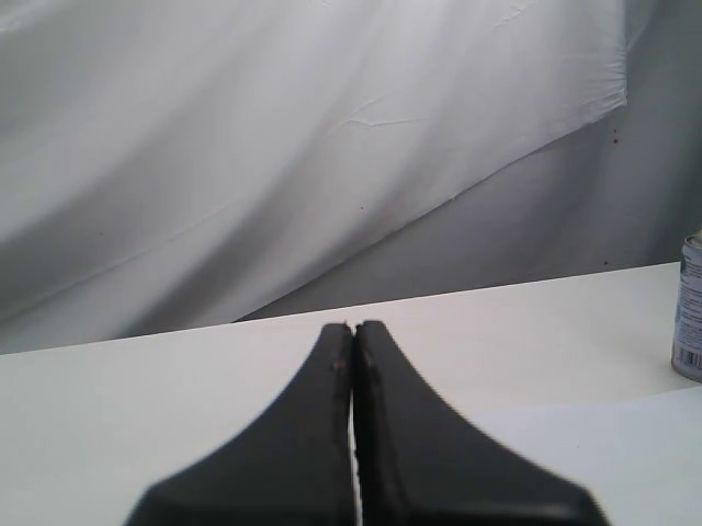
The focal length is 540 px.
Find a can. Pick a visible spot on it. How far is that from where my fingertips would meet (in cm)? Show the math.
Where the fingertips would meet: pixel (356, 382), depth ≈ 12.0 cm
Can: pixel (686, 361), depth ≈ 52.0 cm
Forward = object depth - fingertip depth = 52.0 - 12.0 = 40.0 cm
Right of the fingertips ≈ 32.0 cm
Down from the fingertips ≈ 8.5 cm
Distance = sqrt(forward^2 + right^2 + down^2) = sqrt(40.0^2 + 32.0^2 + 8.5^2) = 51.9 cm
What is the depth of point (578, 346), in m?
0.592
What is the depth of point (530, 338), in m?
0.618
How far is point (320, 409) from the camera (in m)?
0.080
